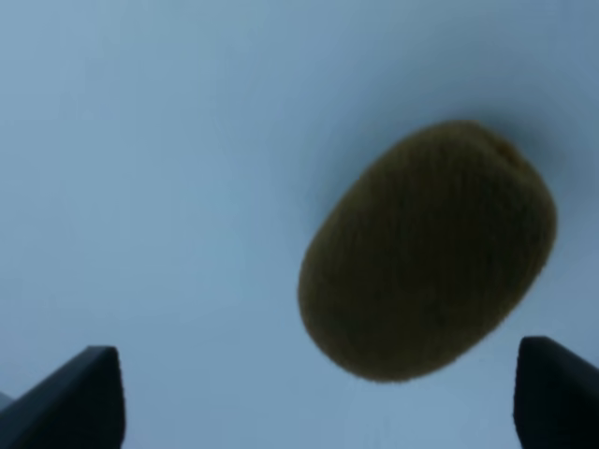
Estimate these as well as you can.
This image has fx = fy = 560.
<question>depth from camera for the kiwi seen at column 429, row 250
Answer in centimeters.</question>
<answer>Roughly 14.1 centimeters.</answer>
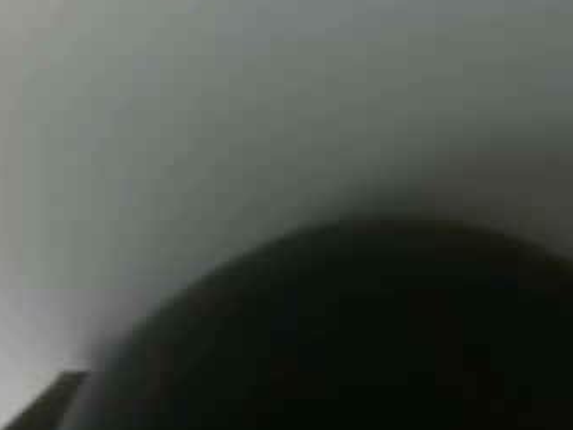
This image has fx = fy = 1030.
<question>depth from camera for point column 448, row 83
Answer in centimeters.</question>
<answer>Roughly 10.6 centimeters.</answer>
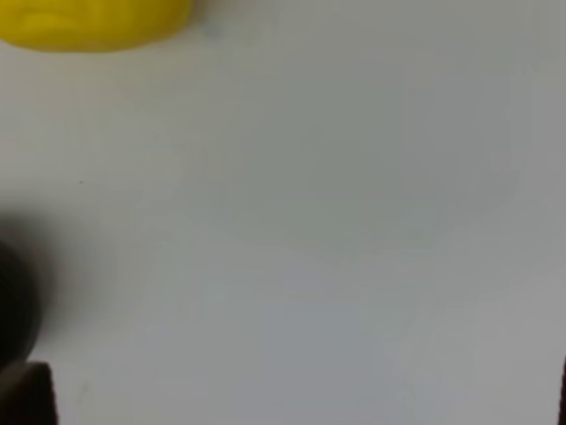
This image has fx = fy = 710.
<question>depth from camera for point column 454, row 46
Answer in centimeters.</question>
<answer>Roughly 29.0 centimeters.</answer>
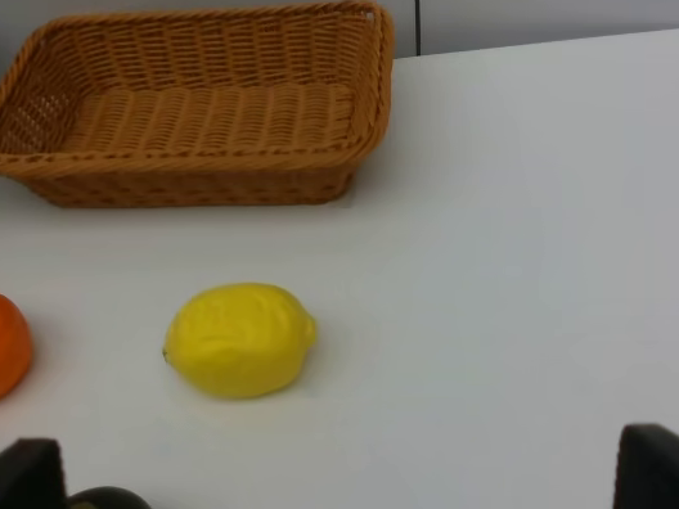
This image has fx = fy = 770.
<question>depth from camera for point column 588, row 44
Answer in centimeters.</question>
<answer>Roughly 66.2 centimeters.</answer>
